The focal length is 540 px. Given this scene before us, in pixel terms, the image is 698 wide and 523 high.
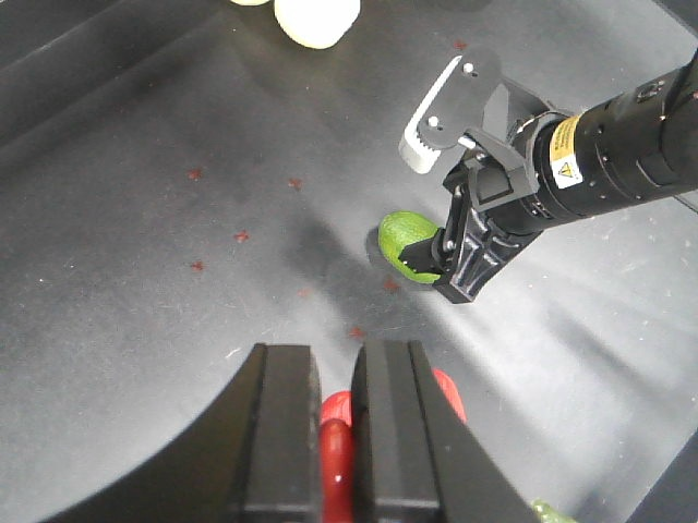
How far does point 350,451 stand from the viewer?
0.10 m

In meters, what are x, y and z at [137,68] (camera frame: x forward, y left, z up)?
(0.547, 0.200, 0.172)

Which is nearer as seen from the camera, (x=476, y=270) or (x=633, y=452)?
(x=476, y=270)

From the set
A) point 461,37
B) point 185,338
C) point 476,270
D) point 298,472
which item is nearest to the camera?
point 298,472

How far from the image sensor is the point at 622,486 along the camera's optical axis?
1.509 feet

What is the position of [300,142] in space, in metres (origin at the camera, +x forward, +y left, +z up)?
(0.538, 0.035, 0.095)

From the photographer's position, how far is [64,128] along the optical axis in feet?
1.70

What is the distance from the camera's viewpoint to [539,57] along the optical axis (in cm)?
60.0

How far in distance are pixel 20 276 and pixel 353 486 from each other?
46.8 centimetres

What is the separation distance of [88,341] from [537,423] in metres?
0.39

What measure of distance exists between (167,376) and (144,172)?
0.19m

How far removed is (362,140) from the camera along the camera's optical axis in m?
0.55

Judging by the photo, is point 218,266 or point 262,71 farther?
point 262,71

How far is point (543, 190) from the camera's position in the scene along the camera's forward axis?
29.8 cm

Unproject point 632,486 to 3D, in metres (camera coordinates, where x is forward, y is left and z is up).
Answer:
(0.461, -0.253, -0.213)

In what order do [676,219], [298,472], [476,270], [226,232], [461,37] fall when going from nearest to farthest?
[298,472] → [476,270] → [226,232] → [676,219] → [461,37]

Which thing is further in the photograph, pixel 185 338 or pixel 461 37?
pixel 461 37

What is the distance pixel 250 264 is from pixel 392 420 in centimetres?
41.5

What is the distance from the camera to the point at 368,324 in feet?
1.59

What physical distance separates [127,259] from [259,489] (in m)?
0.45

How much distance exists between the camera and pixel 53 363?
0.45 m

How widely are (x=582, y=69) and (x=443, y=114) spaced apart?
15.68 inches

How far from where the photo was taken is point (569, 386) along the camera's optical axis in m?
0.48
